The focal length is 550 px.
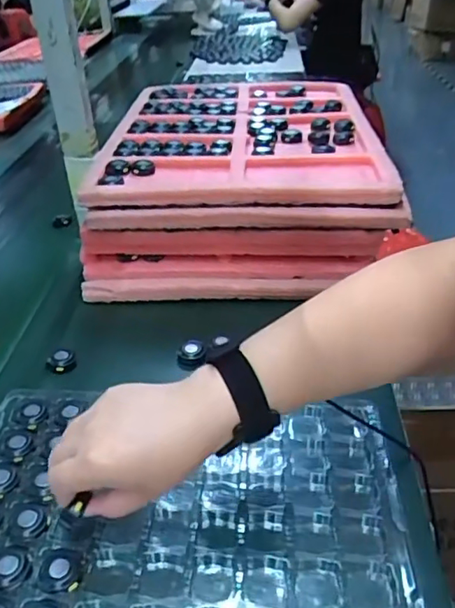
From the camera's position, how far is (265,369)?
39.7cm

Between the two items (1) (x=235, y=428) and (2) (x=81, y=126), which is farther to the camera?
(2) (x=81, y=126)

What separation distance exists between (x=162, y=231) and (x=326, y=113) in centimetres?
38.4

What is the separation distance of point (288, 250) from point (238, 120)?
33.4 centimetres

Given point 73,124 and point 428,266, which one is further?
point 73,124

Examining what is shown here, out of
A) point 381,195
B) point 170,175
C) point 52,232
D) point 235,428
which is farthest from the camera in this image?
point 52,232

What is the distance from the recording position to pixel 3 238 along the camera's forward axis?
943 millimetres

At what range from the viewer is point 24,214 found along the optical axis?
0.984 meters

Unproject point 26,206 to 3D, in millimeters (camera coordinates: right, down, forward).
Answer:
(-366, -177, 1009)

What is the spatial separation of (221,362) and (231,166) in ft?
1.276

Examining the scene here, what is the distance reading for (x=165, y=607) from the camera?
378mm

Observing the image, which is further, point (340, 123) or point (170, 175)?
point (340, 123)

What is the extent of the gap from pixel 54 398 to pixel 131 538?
176 millimetres

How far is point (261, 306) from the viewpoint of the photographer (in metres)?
0.696

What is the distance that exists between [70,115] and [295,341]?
543 mm

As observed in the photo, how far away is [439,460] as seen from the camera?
876 mm

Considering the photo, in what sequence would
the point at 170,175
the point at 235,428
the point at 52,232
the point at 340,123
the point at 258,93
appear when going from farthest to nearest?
the point at 258,93, the point at 52,232, the point at 340,123, the point at 170,175, the point at 235,428

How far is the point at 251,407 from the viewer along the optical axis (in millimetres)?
380

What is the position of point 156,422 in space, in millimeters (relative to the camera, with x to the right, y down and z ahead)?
(-48, 81, 377)

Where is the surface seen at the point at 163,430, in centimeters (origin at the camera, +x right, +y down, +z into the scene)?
(-4.3, 8.5, 37.2)

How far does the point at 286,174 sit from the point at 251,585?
1.590ft

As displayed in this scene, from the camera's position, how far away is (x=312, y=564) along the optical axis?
0.402m

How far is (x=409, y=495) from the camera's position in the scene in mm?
456
